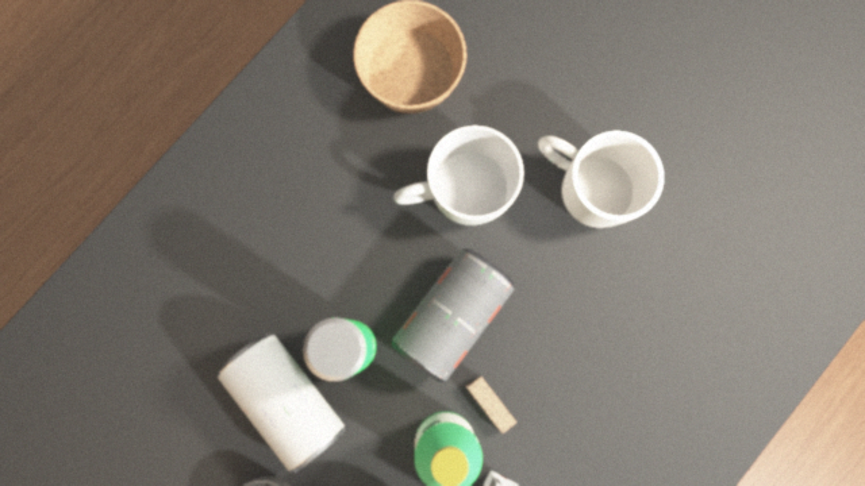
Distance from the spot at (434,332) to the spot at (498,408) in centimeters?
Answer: 10.9
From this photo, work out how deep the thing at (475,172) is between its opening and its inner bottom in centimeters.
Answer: 7.2
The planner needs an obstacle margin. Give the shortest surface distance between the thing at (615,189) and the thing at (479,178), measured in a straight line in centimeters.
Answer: 3.1
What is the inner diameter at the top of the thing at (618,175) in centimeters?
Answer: 7.9
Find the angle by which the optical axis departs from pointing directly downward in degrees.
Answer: 7
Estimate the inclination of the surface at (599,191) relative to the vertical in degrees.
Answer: 90
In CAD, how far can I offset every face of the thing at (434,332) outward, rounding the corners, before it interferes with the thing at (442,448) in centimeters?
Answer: 3.2
